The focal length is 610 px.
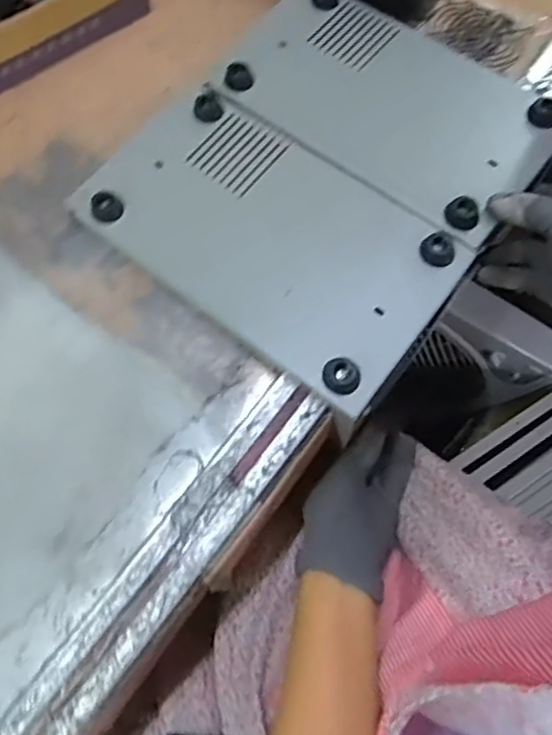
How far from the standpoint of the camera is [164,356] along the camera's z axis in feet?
1.42

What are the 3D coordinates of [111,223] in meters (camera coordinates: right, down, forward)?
(-0.125, -0.111, 0.451)

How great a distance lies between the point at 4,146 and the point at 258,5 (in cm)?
25.8

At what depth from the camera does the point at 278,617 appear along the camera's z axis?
48.8 cm

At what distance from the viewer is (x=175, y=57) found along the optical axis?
50.2 centimetres

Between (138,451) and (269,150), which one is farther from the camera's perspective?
(269,150)

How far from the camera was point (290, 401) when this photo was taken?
422mm

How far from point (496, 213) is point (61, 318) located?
12.80 inches

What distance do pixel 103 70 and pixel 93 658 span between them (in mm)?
444

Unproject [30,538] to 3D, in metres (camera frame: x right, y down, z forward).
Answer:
(-0.158, 0.108, 0.401)

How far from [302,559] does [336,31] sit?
0.43 meters

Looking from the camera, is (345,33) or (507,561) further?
(345,33)

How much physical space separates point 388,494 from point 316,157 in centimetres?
28.4

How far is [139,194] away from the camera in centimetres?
45.7

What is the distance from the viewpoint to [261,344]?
428mm

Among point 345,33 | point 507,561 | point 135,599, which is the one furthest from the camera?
point 345,33

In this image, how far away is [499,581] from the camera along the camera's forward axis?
17.52 inches

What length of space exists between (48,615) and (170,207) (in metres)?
0.29

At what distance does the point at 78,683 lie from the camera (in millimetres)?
375

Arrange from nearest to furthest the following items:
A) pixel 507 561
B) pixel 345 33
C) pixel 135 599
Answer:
pixel 135 599 < pixel 507 561 < pixel 345 33

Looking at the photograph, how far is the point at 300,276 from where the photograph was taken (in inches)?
17.17

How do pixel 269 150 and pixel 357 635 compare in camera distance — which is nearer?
pixel 357 635

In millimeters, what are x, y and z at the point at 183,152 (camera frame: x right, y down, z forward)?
(-73, -171, 465)
